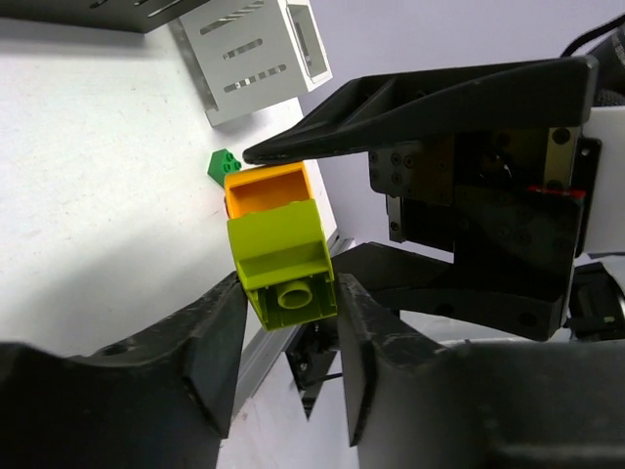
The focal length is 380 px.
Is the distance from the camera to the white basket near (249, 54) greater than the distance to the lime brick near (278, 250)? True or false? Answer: true
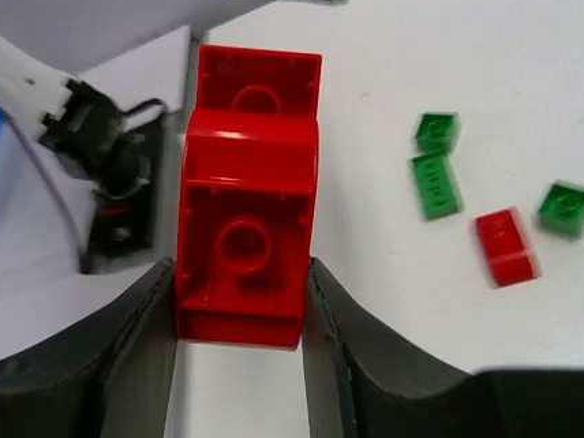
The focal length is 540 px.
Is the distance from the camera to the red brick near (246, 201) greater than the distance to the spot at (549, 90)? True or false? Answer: false
